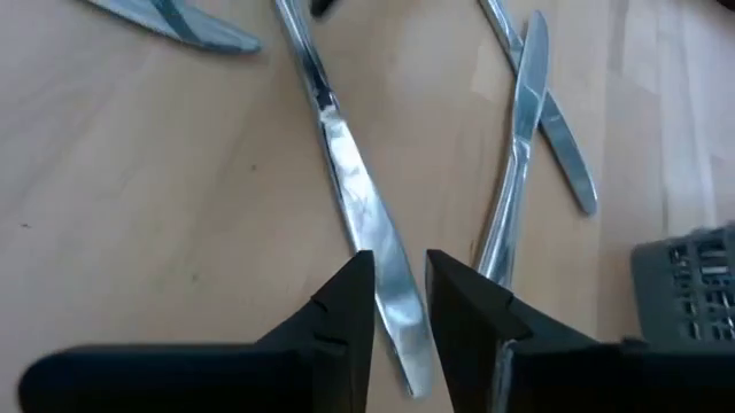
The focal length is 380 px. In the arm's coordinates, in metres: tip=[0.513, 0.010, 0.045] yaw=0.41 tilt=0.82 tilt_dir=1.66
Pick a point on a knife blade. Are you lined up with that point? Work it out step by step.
Knife blade: pixel (368, 231)
Spot straight below the gripper: (359, 295)
Error right in the picture ≈ 0.003 m
Error up in the picture ≈ 0.026 m
Picture right, in the arm's axes = (cos(yaw), sin(yaw)) = (cos(0.41), sin(0.41)) = (0.917, 0.399)
Picture up, in the arm's axes = (-sin(yaw), cos(yaw)) = (-0.399, 0.917)
Move = error right * picture right + error up * picture up = 0.003 * (0.917, 0.399) + 0.026 * (-0.399, 0.917) = (-0.008, 0.025) m
New position = tip + move = (0.513, 0.010) + (-0.008, 0.025) = (0.505, 0.035) m
Distance to move = sqrt((-0.008)^2 + 0.025^2) = 0.026 m
Lined up (within 0.02 m)? 0.026 >= 0.02, so no
